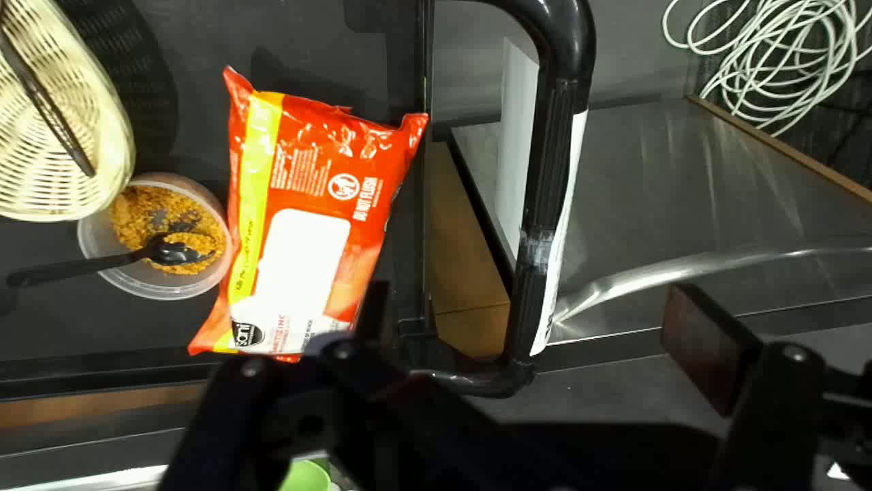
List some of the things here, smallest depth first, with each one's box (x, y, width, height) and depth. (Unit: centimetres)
- white wicker basket: [0, 0, 134, 222]; 38.2 cm
- red wipes package: [189, 68, 240, 293]; 39.7 cm
- clear plastic container: [77, 173, 155, 127]; 42.1 cm
- black plastic spoon: [6, 233, 209, 55]; 44.2 cm
- white cable: [661, 0, 211, 136]; 132.3 cm

